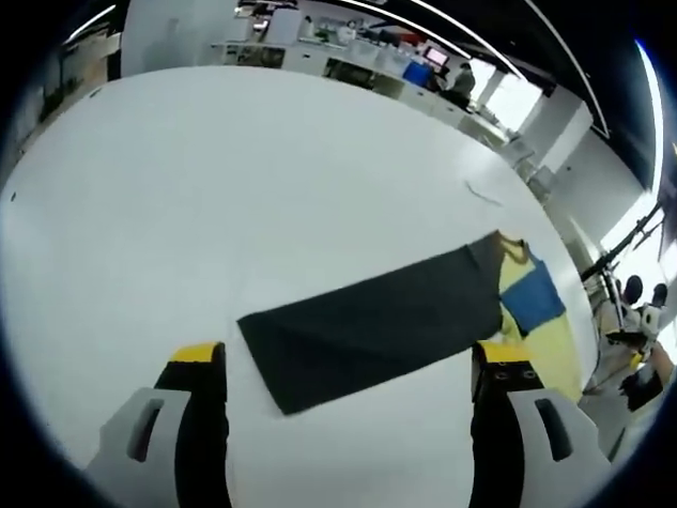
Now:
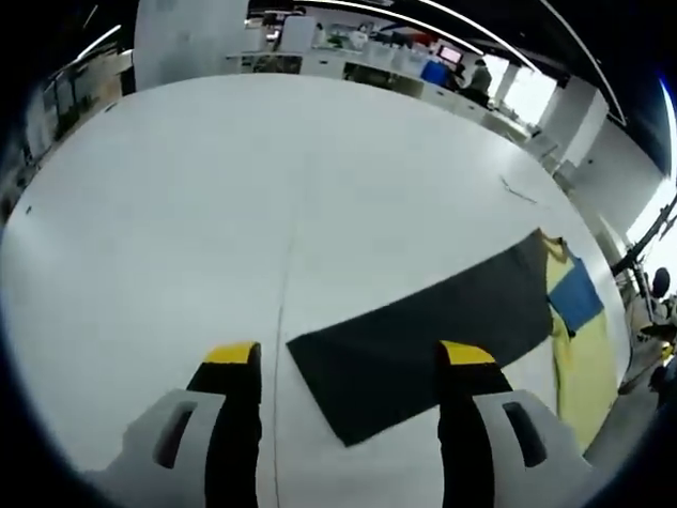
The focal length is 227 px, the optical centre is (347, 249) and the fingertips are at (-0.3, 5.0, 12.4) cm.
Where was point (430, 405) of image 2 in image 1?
[366, 386]
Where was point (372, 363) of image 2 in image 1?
[312, 342]
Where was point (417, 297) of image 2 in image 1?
[362, 286]
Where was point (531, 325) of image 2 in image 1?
[477, 321]
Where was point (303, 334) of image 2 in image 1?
[253, 313]
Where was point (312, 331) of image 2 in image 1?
[262, 310]
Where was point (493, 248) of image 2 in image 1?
[446, 246]
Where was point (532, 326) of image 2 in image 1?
[478, 322]
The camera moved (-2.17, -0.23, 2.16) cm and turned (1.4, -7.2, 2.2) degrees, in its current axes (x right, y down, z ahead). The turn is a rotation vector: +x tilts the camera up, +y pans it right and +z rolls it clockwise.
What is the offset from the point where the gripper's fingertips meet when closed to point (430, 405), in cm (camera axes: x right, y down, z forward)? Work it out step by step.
Same point in image 1: (366, 386)
Lens distortion: too large to triangulate
Depth: about 13.2 cm
Right of the camera: about 6.2 cm
Down from the camera: about 11.8 cm
From the fingertips = (right, down, depth) - fingertips = (6.2, 11.8, 13.2) - (-0.3, 5.0, 12.4) = (6.5, 6.8, 0.8) cm
If I closed now, would that point be between the fingertips? no
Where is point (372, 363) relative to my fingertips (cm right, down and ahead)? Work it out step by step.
Same point in image 1: (312, 342)
Lens distortion: too large to triangulate
Depth: about 14.8 cm
Right of the camera: about 1.8 cm
Down from the camera: about 8.2 cm
From the fingertips = (right, down, depth) - fingertips = (1.8, 8.2, 14.8) - (-0.3, 5.0, 12.4) = (2.1, 3.2, 2.4) cm
If I closed now, would that point be between the fingertips? no
